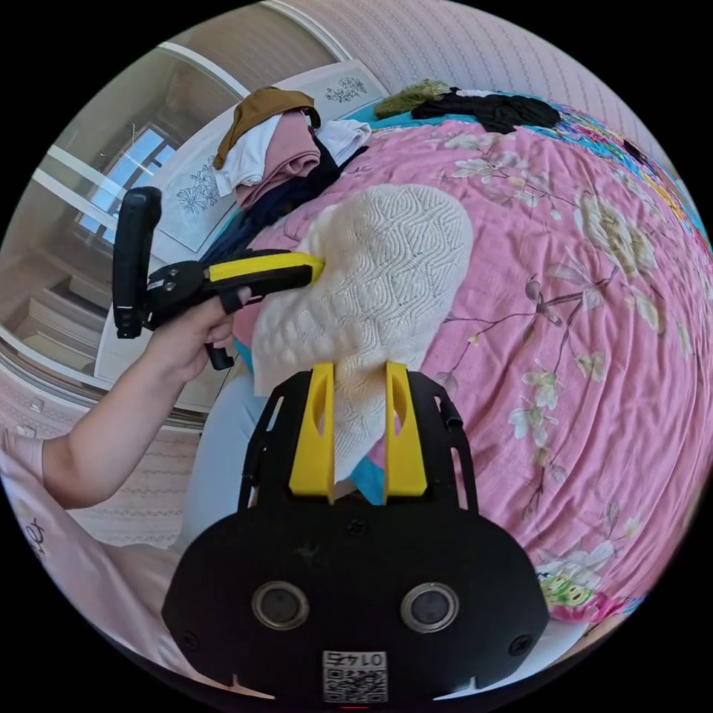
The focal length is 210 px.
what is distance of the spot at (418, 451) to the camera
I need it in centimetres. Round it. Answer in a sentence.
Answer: In this image, the depth of the spot at (418, 451) is roughly 7 centimetres.
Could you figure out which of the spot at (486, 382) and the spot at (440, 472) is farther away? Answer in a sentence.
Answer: Between the spot at (440, 472) and the spot at (486, 382), the one that lies farther from the camera is the spot at (486, 382).
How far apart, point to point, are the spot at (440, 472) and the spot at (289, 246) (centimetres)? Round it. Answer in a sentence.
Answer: The distance from the spot at (440, 472) to the spot at (289, 246) is 38 centimetres.
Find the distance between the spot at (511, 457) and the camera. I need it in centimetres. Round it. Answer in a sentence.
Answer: The distance between the lens and the spot at (511, 457) is 12 centimetres.
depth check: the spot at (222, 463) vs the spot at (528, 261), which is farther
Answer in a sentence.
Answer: Comparing the spot at (528, 261) and the spot at (222, 463), the more distant object is the spot at (222, 463).
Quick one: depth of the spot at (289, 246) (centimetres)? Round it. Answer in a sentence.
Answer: By my estimate, the spot at (289, 246) is 32 centimetres from the camera.
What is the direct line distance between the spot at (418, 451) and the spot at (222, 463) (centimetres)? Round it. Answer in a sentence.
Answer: The real-world distance between the spot at (418, 451) and the spot at (222, 463) is approximately 28 centimetres.
